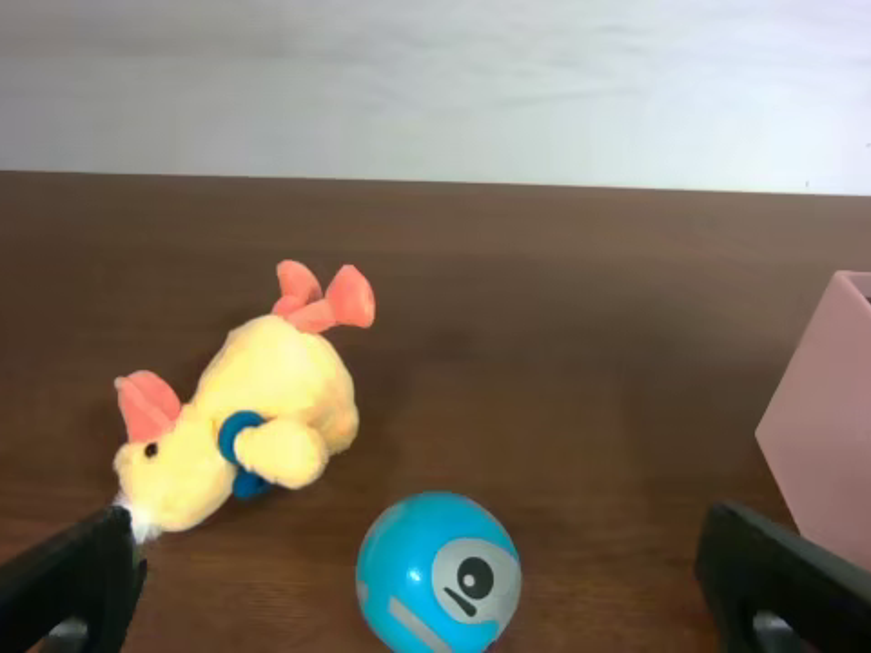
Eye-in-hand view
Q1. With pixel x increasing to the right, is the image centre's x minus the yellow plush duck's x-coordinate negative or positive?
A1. positive

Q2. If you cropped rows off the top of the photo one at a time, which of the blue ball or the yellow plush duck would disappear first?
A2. the yellow plush duck

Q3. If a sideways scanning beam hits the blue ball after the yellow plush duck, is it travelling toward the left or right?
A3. right

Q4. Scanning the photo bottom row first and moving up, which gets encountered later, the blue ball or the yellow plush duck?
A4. the yellow plush duck

